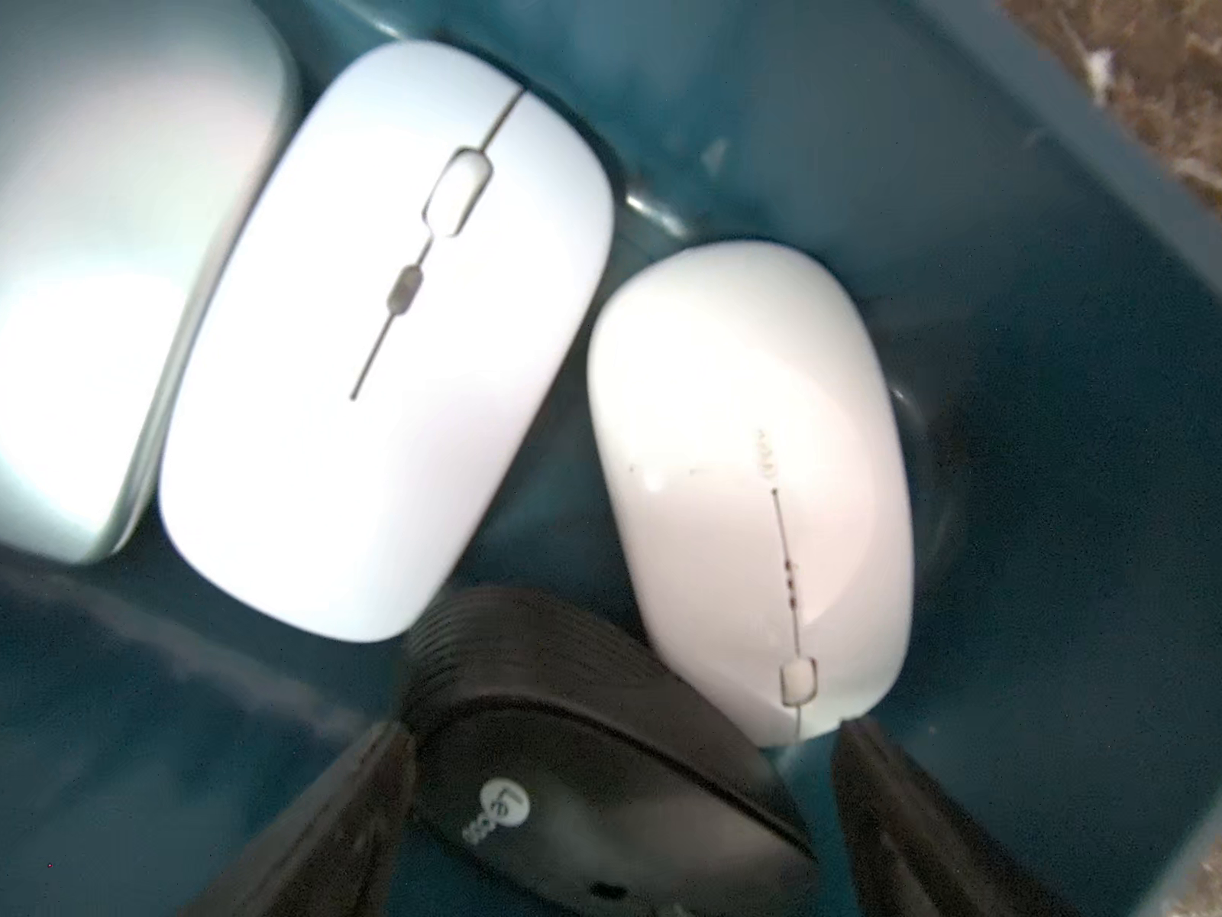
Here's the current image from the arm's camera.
Operator: Need the white mouse seen at (737, 387)'s length.
Robot: 98 millimeters
Operator: From this photo, how wide is the white mouse seen at (737, 387)?
Robot: 58 millimeters
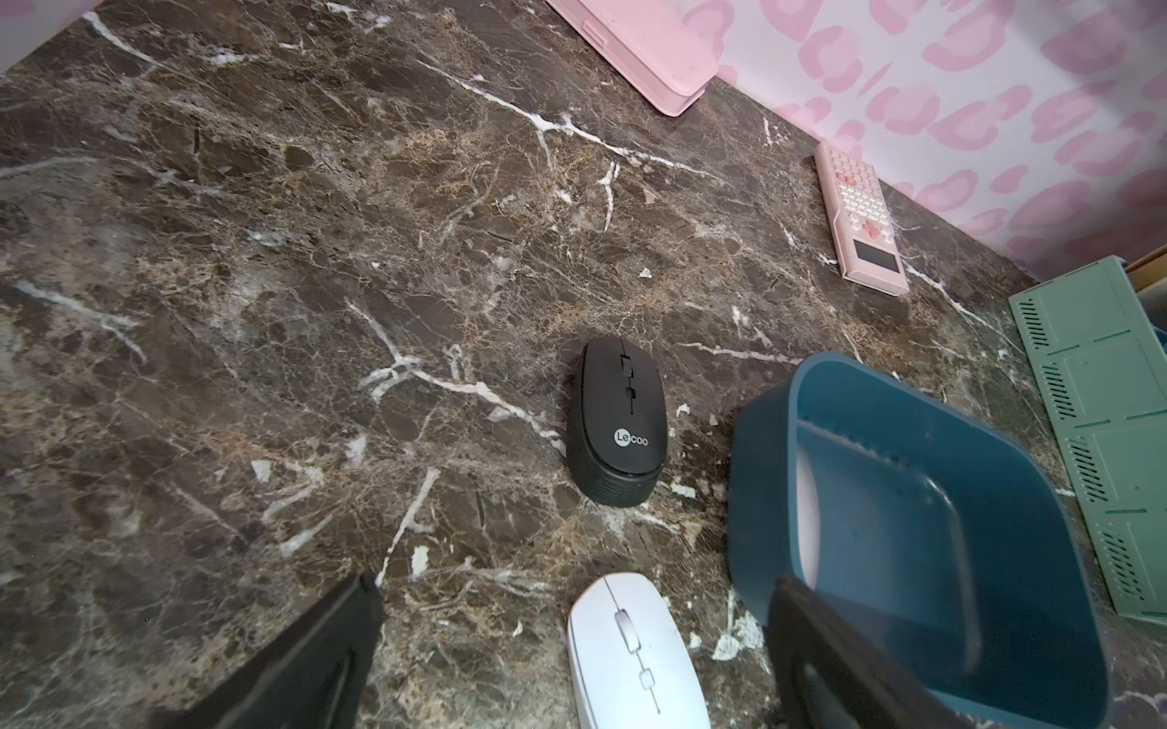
Operator: Need the black mouse seen at (617, 426)'s length.
Robot: 95 millimeters
Operator: From this photo, how wide is the black mouse seen at (617, 426)?
Robot: 57 millimeters
